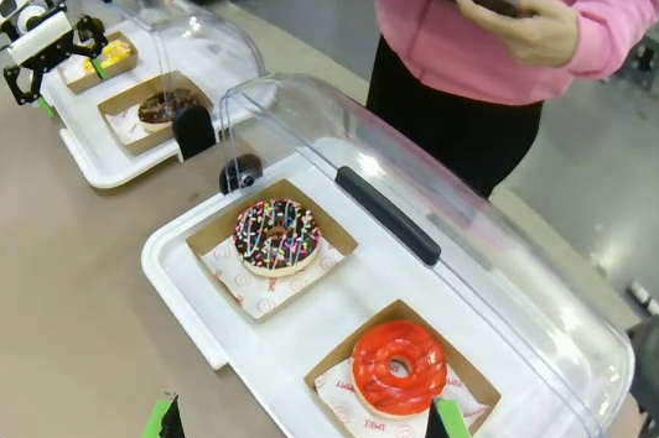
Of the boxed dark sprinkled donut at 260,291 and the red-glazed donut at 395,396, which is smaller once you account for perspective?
red-glazed donut
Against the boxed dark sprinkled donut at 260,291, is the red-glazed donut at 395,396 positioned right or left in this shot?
right
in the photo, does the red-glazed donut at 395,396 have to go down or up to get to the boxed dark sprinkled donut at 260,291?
up
